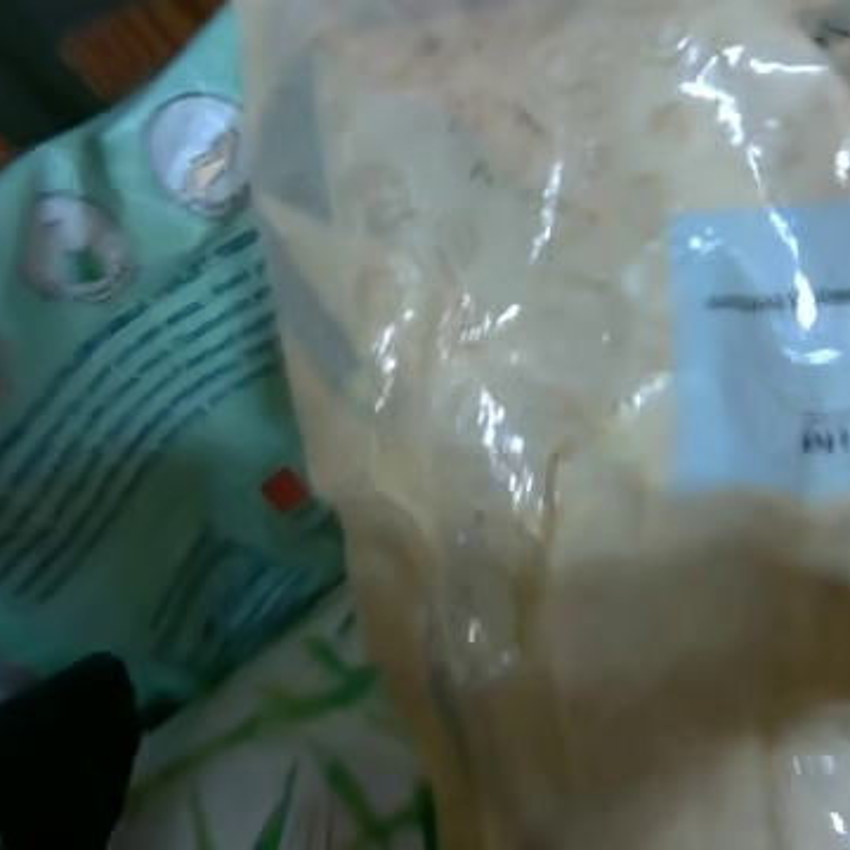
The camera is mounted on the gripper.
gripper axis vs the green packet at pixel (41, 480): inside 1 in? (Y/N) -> N.
